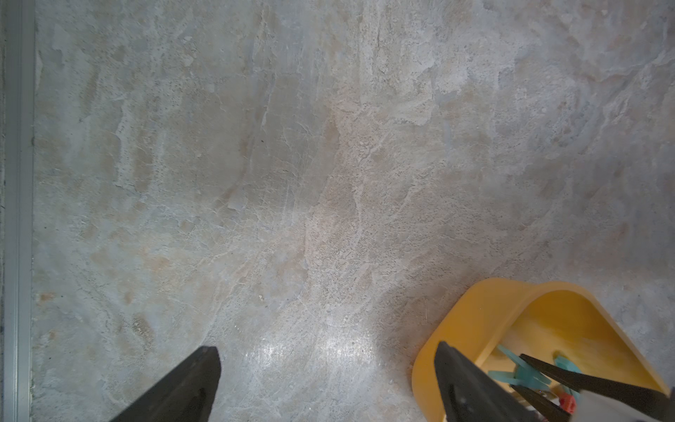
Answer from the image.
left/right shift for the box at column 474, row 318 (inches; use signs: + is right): +5
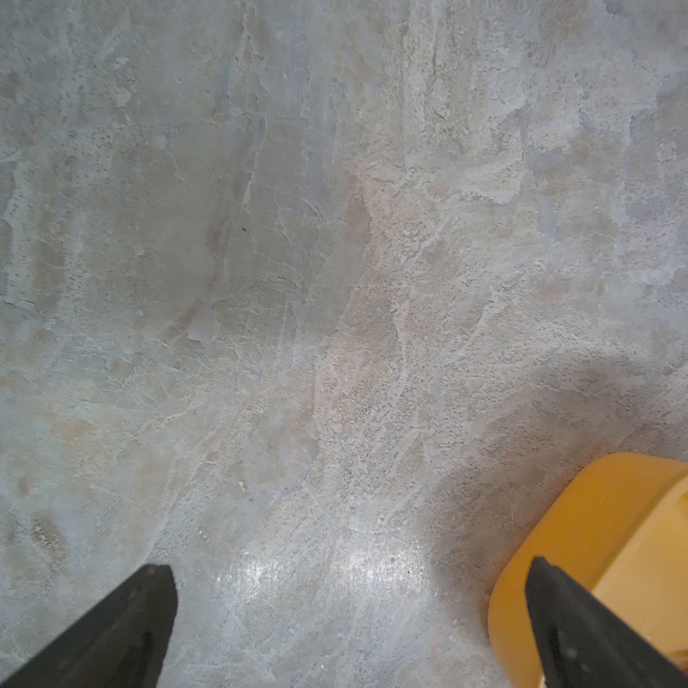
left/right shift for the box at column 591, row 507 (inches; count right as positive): +5
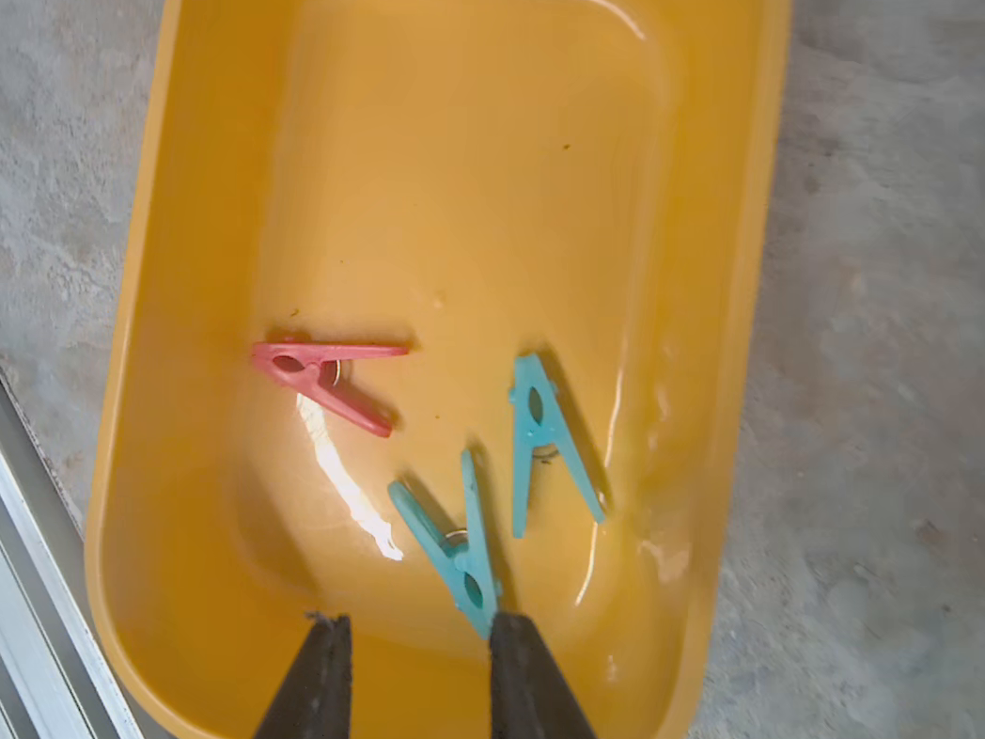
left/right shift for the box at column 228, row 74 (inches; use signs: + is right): -3
